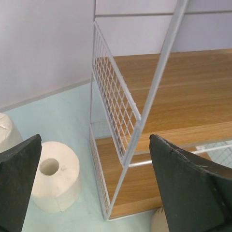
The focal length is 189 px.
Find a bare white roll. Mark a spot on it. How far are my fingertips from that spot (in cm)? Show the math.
Where the fingertips would meet: at (94, 139), depth ≈ 14.9 cm
Bare white roll: at (55, 174), depth ≈ 33.6 cm
Forward = object depth - fingertip depth = 33.6 - 14.9 = 18.7 cm
Right of the fingertips ≈ -7.2 cm
Down from the fingertips ≈ 8.4 cm
Total distance = sqrt(forward^2 + right^2 + down^2) = sqrt(18.7^2 + (-7.2)^2 + 8.4^2) = 21.7 cm
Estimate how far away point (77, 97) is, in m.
0.611
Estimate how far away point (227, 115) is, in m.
0.245
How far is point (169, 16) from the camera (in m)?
0.687
